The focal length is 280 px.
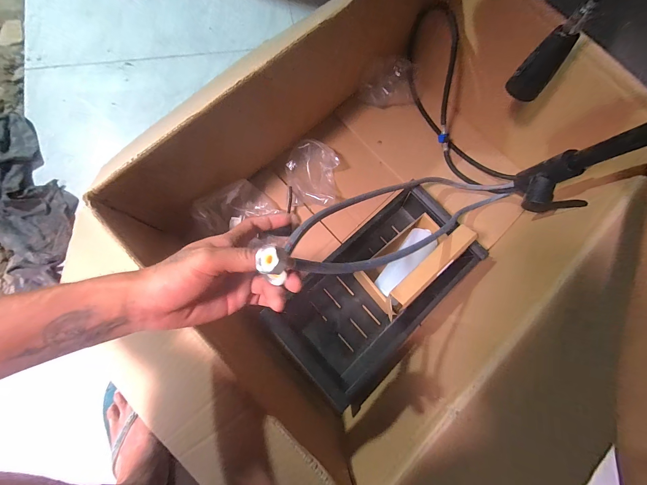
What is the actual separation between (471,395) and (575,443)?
0.100 m

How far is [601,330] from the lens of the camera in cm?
28.3

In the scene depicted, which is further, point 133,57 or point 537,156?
point 133,57

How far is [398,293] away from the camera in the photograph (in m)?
0.431

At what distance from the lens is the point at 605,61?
0.438m

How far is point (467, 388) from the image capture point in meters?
0.315

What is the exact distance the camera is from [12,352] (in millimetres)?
185

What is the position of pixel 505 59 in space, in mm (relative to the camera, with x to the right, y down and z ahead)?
(350, -353, 532)

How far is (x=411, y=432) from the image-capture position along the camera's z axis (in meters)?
0.323

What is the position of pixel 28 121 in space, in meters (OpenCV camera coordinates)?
(-0.619, -0.255, 0.581)

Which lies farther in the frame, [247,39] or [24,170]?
[247,39]

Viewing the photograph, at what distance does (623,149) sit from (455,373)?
1.240ft

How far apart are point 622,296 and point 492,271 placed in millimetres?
203

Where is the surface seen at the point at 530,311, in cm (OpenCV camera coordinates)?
(26.0, 8.7, 34.8)

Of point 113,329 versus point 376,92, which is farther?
point 376,92

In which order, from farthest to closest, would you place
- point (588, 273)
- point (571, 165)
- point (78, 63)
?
1. point (78, 63)
2. point (571, 165)
3. point (588, 273)

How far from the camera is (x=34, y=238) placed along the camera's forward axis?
20.22 inches

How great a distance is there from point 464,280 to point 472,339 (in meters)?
0.175

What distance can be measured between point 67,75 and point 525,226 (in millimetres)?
1023

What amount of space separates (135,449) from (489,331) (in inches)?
22.00

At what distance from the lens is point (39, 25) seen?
0.641 metres

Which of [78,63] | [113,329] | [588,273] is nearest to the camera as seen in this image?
[113,329]

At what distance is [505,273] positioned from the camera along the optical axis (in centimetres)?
46.1
